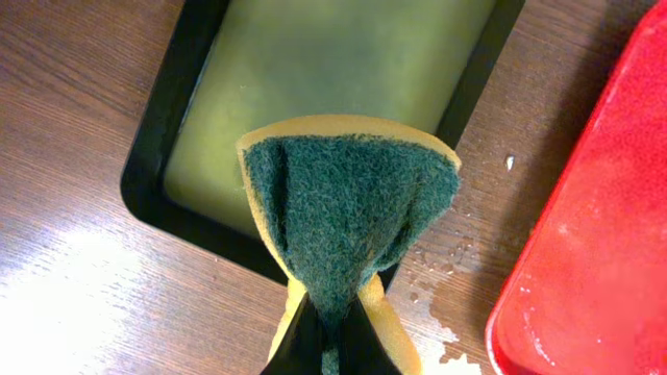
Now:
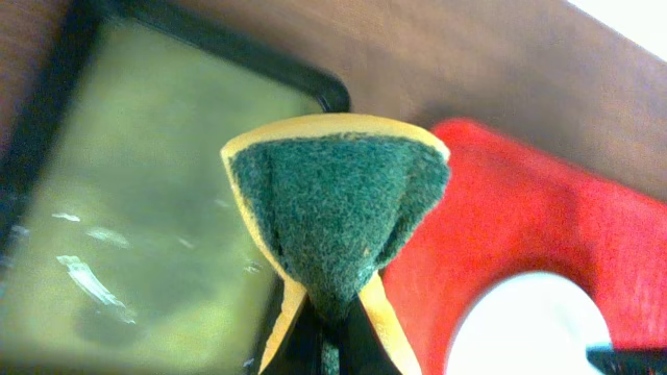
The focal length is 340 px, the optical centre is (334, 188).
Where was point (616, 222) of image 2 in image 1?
out of view
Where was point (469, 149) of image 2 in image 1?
out of view
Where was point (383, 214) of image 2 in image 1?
moved
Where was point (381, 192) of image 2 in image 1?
moved
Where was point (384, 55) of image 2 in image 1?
out of view
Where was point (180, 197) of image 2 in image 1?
[334, 64]
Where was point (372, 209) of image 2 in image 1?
moved
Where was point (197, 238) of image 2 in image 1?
[346, 108]
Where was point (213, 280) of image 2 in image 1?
hidden
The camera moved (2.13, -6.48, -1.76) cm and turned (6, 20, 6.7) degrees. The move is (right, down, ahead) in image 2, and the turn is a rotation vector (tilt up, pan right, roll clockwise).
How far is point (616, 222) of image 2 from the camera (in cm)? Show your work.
Match in image 1: out of view, so can't triangulate
Depth by eye ≈ 38.8 cm
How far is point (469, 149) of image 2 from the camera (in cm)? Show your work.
Match in image 1: out of view, so can't triangulate
Depth by eye ≈ 32.7 cm
